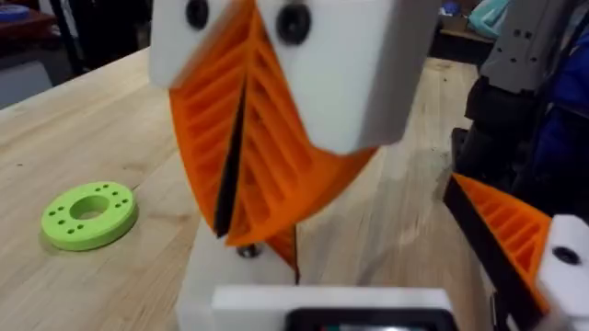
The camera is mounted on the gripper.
I want the one farther from the camera, the spot at (x=524, y=63) or the spot at (x=369, y=59). -> The spot at (x=524, y=63)
I want the one farther from the camera, the spot at (x=56, y=225) or the spot at (x=582, y=235). -> The spot at (x=56, y=225)
I want the one farther from the camera, the spot at (x=385, y=234) or the spot at (x=216, y=299). -> The spot at (x=385, y=234)
Depth to the spot at (x=402, y=245), please. -> ~0.371 m
